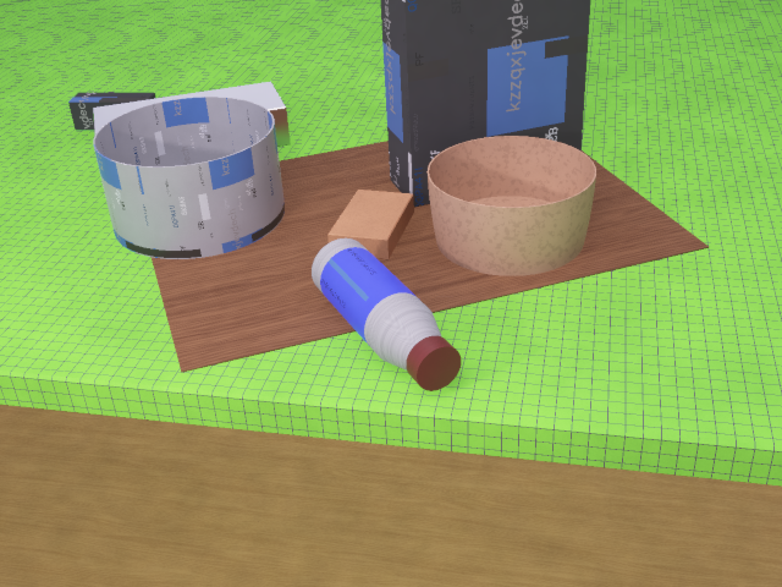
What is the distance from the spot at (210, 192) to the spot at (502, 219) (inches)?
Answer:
Around 8.5 inches.
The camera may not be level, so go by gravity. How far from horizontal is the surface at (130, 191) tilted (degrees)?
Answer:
Around 90°.
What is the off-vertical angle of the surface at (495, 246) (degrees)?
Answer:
Around 6°.
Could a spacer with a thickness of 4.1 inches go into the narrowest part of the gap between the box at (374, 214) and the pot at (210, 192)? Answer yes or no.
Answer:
No.
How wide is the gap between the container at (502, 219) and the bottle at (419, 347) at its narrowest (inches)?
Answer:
Around 2.4 inches.
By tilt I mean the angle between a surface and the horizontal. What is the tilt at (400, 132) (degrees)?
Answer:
Around 90°.
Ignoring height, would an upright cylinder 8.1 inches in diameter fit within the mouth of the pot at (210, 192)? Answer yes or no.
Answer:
No.
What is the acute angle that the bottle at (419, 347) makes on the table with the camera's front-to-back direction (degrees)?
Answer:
Around 26°.
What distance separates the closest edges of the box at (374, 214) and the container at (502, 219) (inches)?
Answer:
Around 0.9 inches.
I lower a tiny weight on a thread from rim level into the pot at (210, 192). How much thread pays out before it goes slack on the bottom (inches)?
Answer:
Around 2.9 inches.
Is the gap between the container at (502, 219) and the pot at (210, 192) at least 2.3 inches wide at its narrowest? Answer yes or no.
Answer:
Yes.
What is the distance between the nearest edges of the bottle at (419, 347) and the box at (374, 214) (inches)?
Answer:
Around 1.4 inches.
